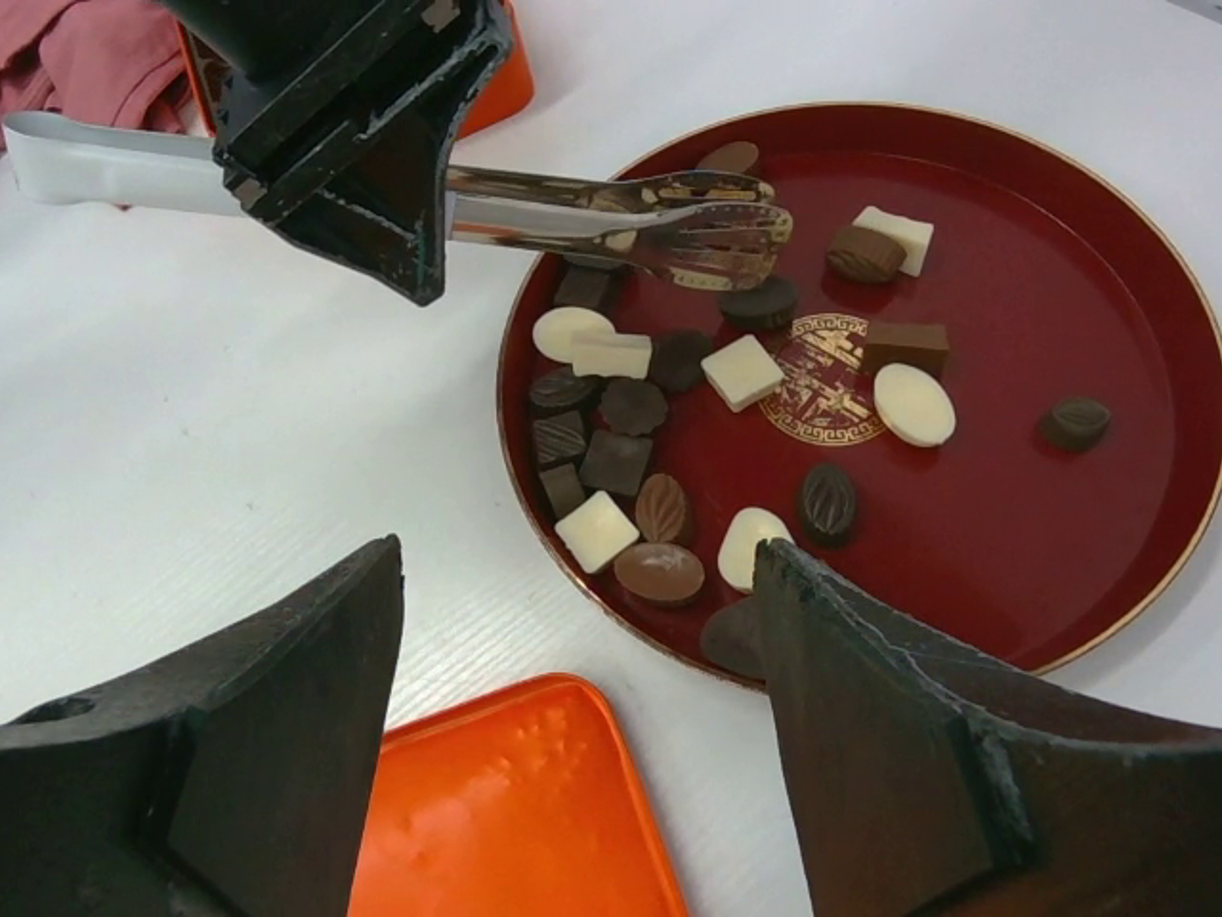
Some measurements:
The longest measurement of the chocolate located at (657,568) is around 1.4 in.
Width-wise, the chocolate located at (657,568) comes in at 1.0 in.
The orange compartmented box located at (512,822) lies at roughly 12.4 in from the camera.
